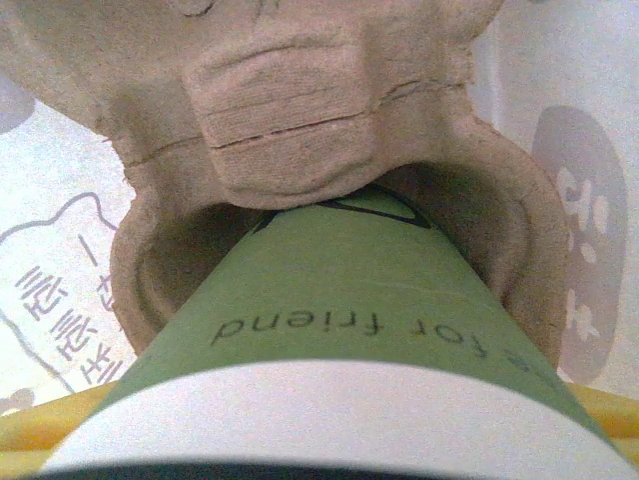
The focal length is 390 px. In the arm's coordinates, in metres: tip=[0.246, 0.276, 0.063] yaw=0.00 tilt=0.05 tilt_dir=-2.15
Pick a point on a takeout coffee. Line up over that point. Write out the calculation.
Takeout coffee: pixel (339, 301)
Where the gripper would land: (328, 271)
Gap right in the picture ≈ 0.003 m
Gap up in the picture ≈ 0.037 m (as if seen from straight overhead; perspective puts the point's pixel below the landing spot)
Picture right, in the arm's axes = (cos(yaw), sin(yaw)) = (cos(0.00), sin(0.00)) = (1.000, 0.000)
Picture up, in the arm's axes = (-sin(yaw), cos(yaw)) = (0.000, 1.000)
Move = gap right × picture right + gap up × picture up = 0.003 × (1.000, 0.000) + 0.037 × (0.000, 1.000) = (0.003, 0.037) m
Target = tip + move = (0.246, 0.276) + (0.003, 0.037) = (0.249, 0.313) m
Length of the move = √(0.003² + 0.037²) = 0.037 m
Already lined up (within 0.02 m)? 0.037 ≥ 0.02, so no
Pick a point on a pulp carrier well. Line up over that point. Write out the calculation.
Pulp carrier well: pixel (281, 131)
Where the gripper would land: (328, 271)
Gap right in the picture ≈ -0.009 m
Gap up in the picture ≈ 0.057 m
Picture right, in the arm's axes = (cos(yaw), sin(yaw)) = (cos(0.00), sin(0.00)) = (1.000, 0.000)
Picture up, in the arm's axes = (-sin(yaw), cos(yaw)) = (0.000, 1.000)
Move = gap right × picture right + gap up × picture up = -0.009 × (1.000, 0.000) + 0.057 × (0.000, 1.000) = (-0.009, 0.057) m
Target = tip + move = (0.246, 0.276) + (-0.009, 0.057) = (0.237, 0.333) m
Length of the move = √((-0.009)² + 0.057²) = 0.058 m
Already lined up (within 0.02 m)? 0.058 ≥ 0.02, so no
